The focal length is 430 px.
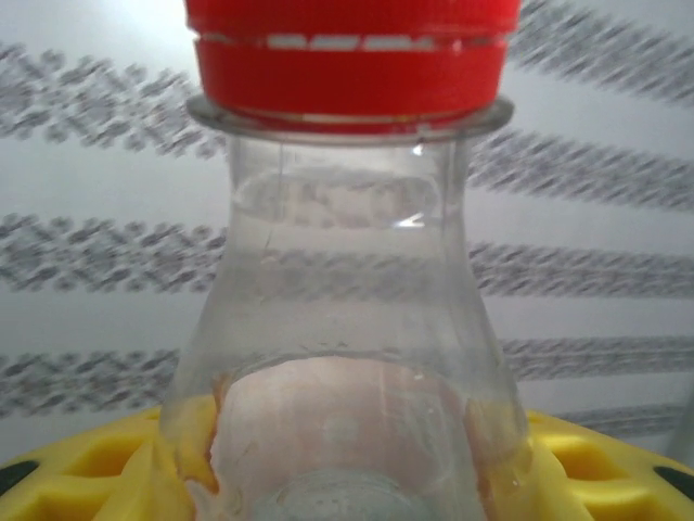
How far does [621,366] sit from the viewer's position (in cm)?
67.7

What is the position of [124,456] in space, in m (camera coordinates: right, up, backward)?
(-0.036, -0.032, -0.071)

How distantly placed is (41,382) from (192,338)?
0.482 ft

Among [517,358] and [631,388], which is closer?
[517,358]

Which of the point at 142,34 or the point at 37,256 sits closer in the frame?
the point at 142,34

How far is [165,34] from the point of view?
354 millimetres

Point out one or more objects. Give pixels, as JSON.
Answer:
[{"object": "cap", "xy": [347, 60]}]

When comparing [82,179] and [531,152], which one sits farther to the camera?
[531,152]

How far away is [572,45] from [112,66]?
0.473 m

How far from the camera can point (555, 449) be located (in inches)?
2.77

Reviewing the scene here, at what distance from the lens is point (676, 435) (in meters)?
0.772

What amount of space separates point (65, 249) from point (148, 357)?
0.439 feet

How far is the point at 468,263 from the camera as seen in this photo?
1.729ft

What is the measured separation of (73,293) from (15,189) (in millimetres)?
102

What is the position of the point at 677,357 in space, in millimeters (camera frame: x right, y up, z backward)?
(569, -158, -711)

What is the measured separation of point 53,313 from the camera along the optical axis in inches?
15.61

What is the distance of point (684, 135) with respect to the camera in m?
0.561

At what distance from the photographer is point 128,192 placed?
15.09 inches
